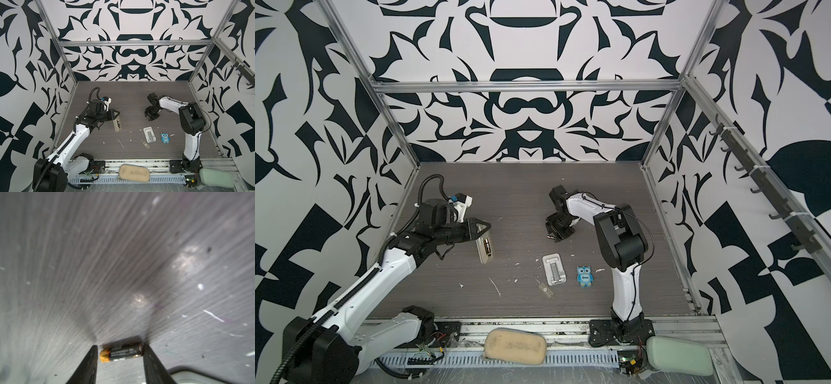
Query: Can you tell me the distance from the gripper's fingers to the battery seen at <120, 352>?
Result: 0.2 cm
